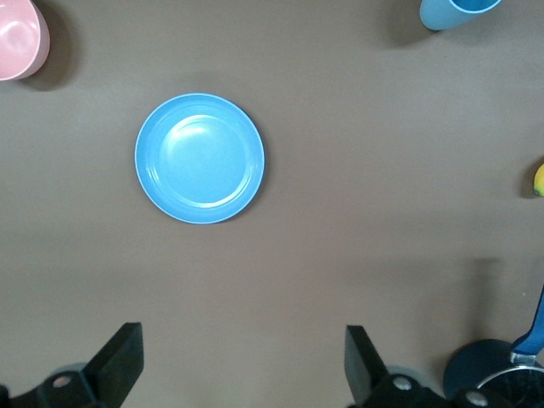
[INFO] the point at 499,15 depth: 20.0 inches
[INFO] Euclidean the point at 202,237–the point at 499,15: 22.2 inches
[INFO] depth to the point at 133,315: 23.6 inches
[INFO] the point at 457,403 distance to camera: 3.7 inches
